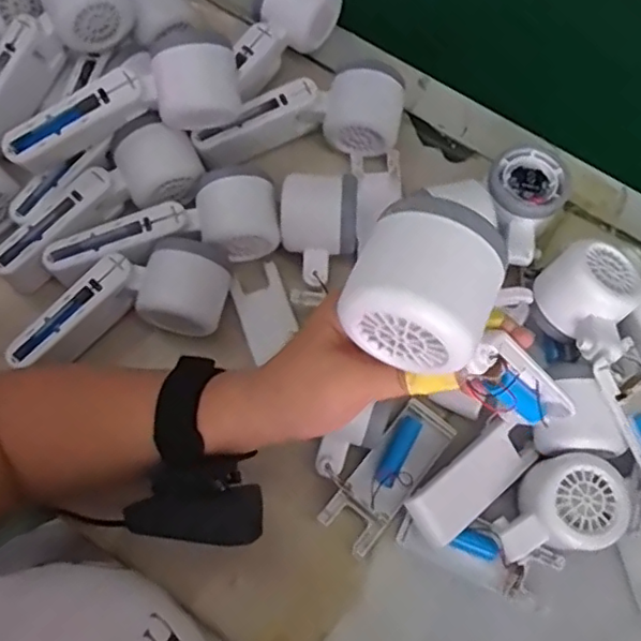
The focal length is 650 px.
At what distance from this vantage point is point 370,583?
0.424 meters

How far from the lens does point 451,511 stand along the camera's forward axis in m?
0.417

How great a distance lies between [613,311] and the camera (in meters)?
0.425

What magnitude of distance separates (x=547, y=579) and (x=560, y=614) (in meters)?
0.022

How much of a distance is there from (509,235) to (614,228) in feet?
0.336

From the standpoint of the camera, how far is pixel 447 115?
21.25 inches

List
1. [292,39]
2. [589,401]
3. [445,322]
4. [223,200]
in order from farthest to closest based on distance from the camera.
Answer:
[292,39] > [223,200] > [589,401] > [445,322]

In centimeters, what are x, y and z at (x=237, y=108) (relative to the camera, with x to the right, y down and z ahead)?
(-6.1, -15.7, 48.2)

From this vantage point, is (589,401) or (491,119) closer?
(589,401)

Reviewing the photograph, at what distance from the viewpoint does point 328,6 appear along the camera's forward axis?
0.519 metres

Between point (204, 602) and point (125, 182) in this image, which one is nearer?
point (204, 602)

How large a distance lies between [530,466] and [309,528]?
0.155m

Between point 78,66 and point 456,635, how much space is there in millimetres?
489

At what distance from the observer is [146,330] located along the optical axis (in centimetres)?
47.3

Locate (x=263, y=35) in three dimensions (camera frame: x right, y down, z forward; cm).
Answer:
(-4.5, -22.2, 50.7)

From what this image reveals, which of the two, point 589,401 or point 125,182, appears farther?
point 125,182

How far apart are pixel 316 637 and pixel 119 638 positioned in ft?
0.544

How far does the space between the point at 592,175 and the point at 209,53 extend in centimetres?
31.5

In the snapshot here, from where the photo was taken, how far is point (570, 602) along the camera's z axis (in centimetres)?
41.8

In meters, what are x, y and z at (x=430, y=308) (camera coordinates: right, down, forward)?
(0.043, -0.005, 0.255)

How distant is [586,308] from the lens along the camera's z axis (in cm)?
42.7

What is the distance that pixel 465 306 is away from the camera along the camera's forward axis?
0.839ft

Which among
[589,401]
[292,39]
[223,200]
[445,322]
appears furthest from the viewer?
[292,39]
